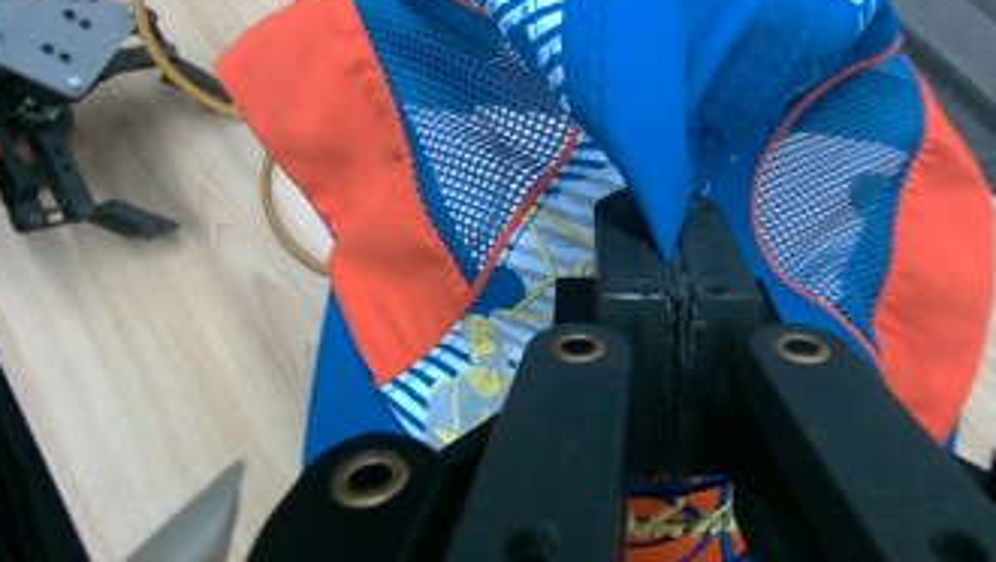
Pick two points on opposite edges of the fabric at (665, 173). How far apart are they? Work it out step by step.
Real size ≈ 14.3 cm
Edges: (300, 184), (973, 165)
Size in the image = √((973 - 300)² + (184 - 165)²) = 673 px
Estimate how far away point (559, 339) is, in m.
0.07
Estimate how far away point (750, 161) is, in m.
0.13
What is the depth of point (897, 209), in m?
0.13
